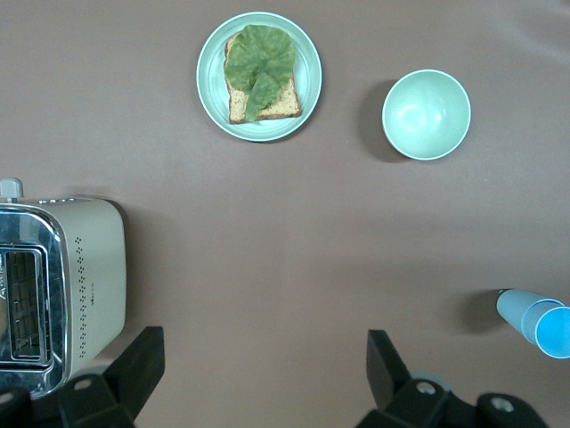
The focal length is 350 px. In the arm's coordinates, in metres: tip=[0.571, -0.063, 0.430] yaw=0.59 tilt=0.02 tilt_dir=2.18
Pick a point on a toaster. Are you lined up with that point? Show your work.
Toaster: at (62, 245)
Spot straight below the gripper: (282, 235)
Error right in the picture ≈ -0.267 m
Error up in the picture ≈ 0.015 m, ignoring height (the point only appears below the landing spot because of the viewpoint)
Picture right, in the arm's axes = (cos(yaw), sin(yaw)) = (cos(0.59), sin(0.59)) = (0.831, 0.556)
Picture up, in the arm's axes = (-sin(yaw), cos(yaw)) = (-0.556, 0.831)
Move = error right × picture right + error up × picture up = -0.267 × (0.831, 0.556) + 0.015 × (-0.556, 0.831) = (-0.230, -0.136) m
Goal = tip + move = (0.571, -0.063) + (-0.230, -0.136) = (0.341, -0.199) m
Length of the move = √((-0.230)² + (-0.136)²) = 0.267 m
Lined up (within 0.02 m)? 0.267 ≥ 0.02, so no
